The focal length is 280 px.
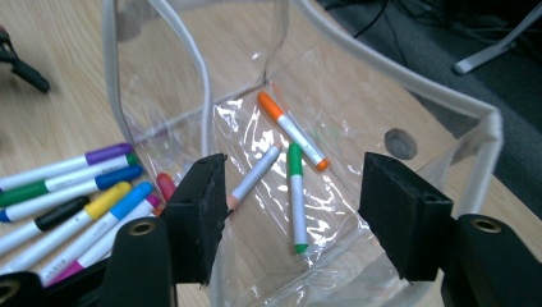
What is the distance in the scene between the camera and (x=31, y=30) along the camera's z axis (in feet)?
1.28

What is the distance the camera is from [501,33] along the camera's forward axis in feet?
5.26

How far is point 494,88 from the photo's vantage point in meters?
1.43

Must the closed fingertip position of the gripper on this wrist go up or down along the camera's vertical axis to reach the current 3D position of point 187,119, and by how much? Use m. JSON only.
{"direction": "up", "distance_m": 0.050}

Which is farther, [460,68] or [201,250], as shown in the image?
[460,68]

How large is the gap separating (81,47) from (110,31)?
0.25m

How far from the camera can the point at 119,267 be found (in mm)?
55

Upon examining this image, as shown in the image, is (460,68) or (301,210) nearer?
(301,210)

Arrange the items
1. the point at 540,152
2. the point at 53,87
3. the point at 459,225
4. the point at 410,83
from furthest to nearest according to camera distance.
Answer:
1. the point at 540,152
2. the point at 53,87
3. the point at 410,83
4. the point at 459,225

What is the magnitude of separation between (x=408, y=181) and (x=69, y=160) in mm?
338

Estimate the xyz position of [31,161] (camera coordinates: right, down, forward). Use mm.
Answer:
(-267, 9, 308)

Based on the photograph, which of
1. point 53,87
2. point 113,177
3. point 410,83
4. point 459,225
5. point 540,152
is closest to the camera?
point 459,225

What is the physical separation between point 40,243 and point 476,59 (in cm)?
186.4

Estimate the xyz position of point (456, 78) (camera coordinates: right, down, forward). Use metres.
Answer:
(0.961, -0.386, 1.422)

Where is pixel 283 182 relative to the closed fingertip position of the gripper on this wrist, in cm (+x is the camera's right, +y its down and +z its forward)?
(0.7, 2.8, 22.7)

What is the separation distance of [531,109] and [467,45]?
18.43 inches

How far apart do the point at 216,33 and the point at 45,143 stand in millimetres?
275

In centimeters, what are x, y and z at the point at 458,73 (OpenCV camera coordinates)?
(97.8, -41.7, 143.7)

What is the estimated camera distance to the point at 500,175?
46.68 inches

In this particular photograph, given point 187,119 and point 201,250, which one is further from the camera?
point 187,119

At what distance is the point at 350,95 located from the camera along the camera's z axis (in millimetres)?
417

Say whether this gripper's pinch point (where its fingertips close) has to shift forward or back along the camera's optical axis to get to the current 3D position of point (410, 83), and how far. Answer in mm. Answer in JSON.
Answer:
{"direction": "forward", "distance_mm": 41}

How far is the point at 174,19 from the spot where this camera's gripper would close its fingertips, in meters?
0.12

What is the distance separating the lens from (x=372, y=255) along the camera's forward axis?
31.4 centimetres

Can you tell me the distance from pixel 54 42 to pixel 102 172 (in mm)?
228

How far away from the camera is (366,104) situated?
1.358 feet

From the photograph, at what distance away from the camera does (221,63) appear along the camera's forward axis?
1.344ft
